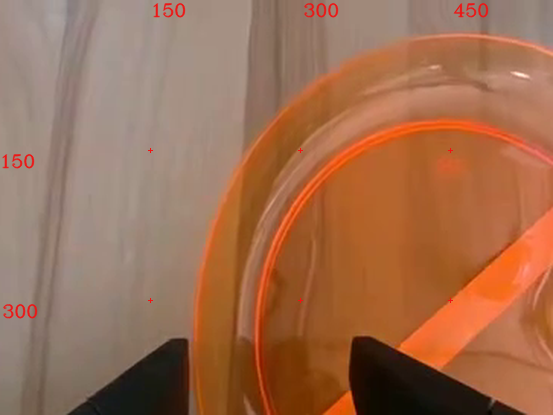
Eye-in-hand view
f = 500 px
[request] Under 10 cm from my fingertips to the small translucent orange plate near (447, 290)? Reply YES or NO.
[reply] YES
